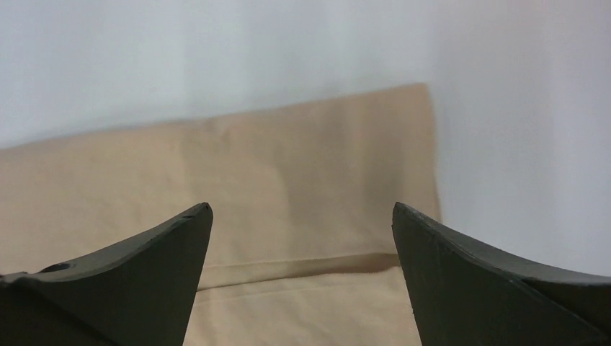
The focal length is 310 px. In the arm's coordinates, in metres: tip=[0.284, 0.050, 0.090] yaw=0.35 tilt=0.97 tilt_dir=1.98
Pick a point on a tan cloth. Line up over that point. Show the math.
Tan cloth: at (302, 171)
Where the gripper would land: (313, 206)
Error right in the picture: about -0.008 m
Error up in the picture: about 0.025 m
Picture right, in the arm's axes = (cos(yaw), sin(yaw)) = (cos(0.35), sin(0.35)) = (0.939, 0.343)
Picture up, in the arm's axes = (-sin(yaw), cos(yaw)) = (-0.343, 0.939)
Move = error right * picture right + error up * picture up = -0.008 * (0.939, 0.343) + 0.025 * (-0.343, 0.939) = (-0.016, 0.021) m
New position = tip + move = (0.284, 0.050) + (-0.016, 0.021) = (0.268, 0.071) m
Length of the move = sqrt((-0.016)^2 + 0.021^2) = 0.026 m
Lined up already (within 0.02 m)? 0.026 >= 0.02, so no
